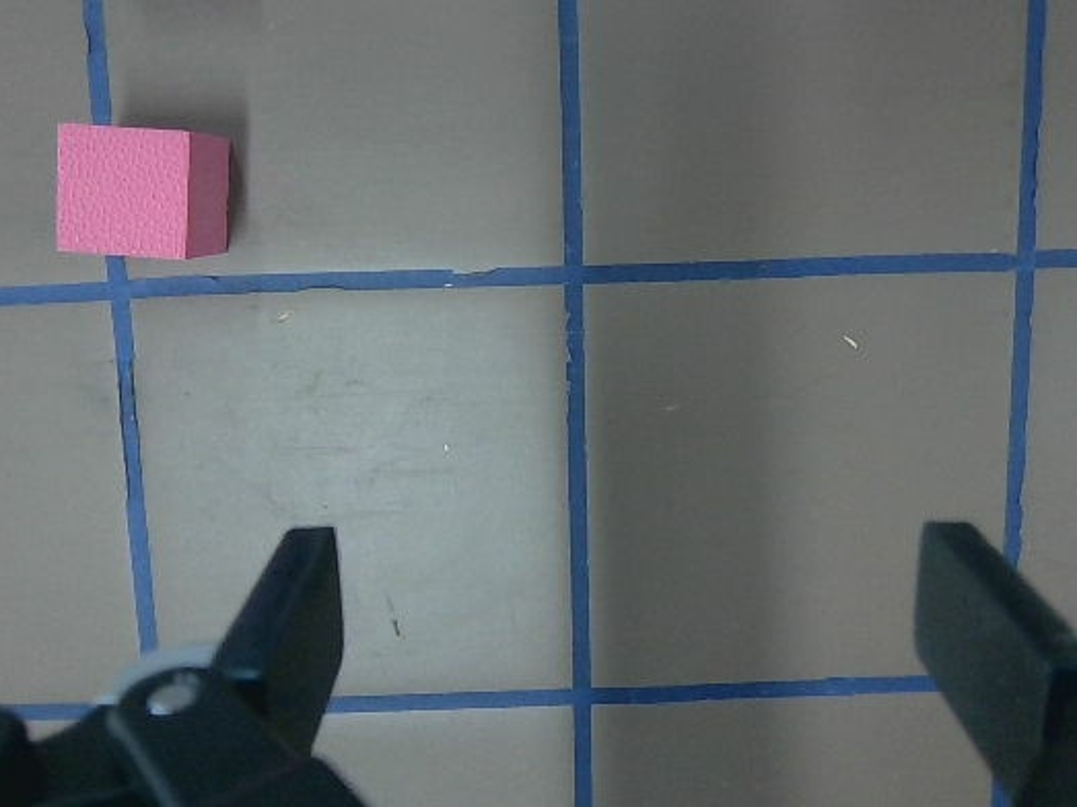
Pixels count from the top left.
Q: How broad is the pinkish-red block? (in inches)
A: 3.0 inches.
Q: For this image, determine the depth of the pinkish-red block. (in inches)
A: 17.4 inches.
